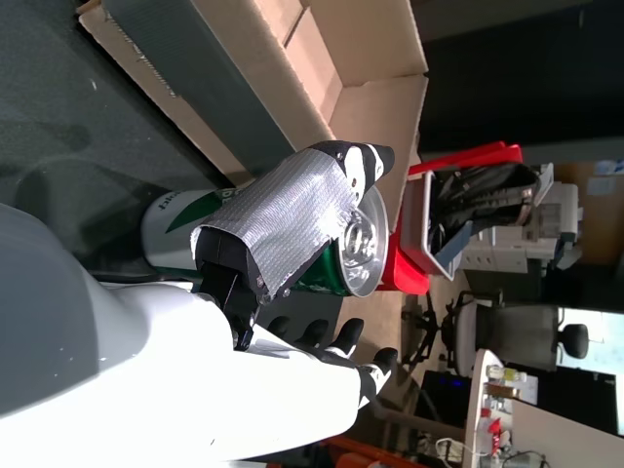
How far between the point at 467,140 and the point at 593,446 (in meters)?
2.37

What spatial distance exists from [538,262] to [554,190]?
0.80 metres

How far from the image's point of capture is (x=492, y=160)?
1.31 metres

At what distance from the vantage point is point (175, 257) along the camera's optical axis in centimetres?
20.0

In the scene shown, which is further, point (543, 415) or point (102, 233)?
point (543, 415)

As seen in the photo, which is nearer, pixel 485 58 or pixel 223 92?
pixel 223 92

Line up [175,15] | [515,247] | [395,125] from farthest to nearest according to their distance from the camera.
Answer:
[515,247]
[395,125]
[175,15]

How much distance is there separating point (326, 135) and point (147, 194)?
0.10 metres

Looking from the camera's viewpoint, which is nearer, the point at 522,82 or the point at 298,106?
the point at 298,106

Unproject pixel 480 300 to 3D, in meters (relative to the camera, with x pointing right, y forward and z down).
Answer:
(1.454, 3.338, 0.560)

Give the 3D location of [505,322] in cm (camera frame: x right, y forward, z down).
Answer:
(147.8, 293.7, 66.0)

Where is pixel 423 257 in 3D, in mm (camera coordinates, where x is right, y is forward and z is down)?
(381, 1331, 73)

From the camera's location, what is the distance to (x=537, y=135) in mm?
2785

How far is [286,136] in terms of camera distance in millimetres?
198

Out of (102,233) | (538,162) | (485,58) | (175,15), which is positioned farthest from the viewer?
(538,162)

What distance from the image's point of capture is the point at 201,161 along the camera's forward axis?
0.25m

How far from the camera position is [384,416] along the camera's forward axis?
169.1 centimetres

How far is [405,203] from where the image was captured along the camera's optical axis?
4.483ft

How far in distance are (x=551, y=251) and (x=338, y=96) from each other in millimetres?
4006

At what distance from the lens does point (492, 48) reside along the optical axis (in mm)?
2332

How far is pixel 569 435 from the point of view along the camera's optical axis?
47.73 inches

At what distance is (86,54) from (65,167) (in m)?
0.06

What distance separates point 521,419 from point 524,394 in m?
0.18
